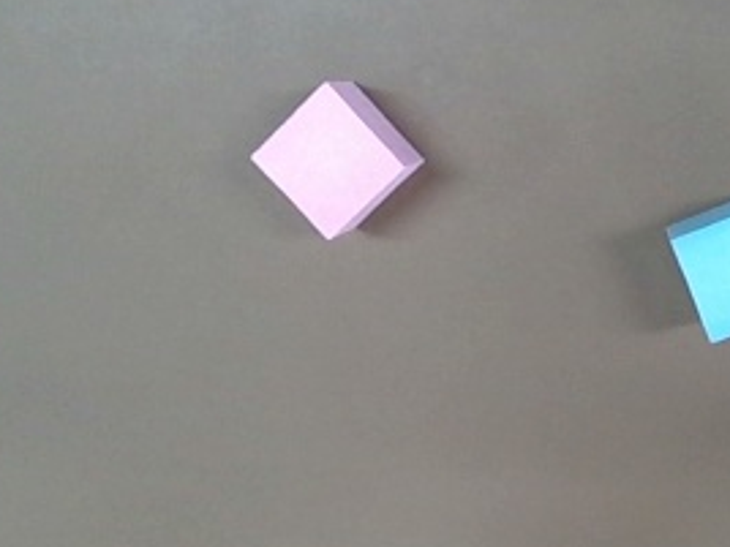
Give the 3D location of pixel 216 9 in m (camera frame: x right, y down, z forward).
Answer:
(-0.083, -0.153, 0.639)

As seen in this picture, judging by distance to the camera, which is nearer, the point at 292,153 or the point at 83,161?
the point at 292,153

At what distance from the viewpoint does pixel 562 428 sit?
2.082 feet

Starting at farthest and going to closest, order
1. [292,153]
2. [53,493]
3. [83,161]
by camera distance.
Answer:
[53,493] > [83,161] > [292,153]

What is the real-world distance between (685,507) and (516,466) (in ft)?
0.353

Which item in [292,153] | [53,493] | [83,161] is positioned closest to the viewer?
[292,153]

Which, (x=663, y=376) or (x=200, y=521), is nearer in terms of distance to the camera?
(x=663, y=376)

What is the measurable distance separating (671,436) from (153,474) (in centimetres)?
33.1

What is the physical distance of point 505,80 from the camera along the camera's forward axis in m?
0.607

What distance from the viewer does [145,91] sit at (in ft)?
2.160

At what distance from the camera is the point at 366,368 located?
0.657 meters

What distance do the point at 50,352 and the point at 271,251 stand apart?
0.528ft

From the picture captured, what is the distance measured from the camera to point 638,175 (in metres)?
0.598

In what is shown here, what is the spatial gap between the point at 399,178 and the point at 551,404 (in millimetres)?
170

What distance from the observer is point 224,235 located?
663 mm

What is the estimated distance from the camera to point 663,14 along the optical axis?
1.902 ft

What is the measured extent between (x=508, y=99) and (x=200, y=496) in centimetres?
32.1

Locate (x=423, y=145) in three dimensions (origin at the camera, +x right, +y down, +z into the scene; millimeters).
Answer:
(36, -74, 625)

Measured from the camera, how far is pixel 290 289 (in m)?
0.659

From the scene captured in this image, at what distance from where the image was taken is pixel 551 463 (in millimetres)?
640

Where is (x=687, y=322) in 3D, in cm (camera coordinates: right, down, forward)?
(19.1, 2.9, 60.5)

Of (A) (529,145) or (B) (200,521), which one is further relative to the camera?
(B) (200,521)

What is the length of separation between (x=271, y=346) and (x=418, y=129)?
0.163 meters
